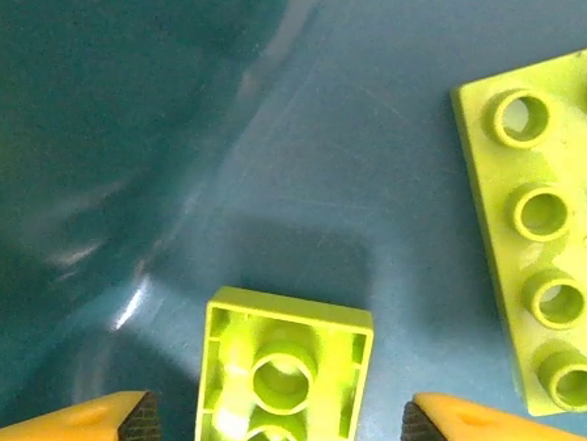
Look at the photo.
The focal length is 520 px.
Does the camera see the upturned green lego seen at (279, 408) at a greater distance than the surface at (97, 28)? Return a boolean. True
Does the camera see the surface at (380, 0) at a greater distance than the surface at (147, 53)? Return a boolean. True
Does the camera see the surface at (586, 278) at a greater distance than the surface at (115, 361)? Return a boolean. False
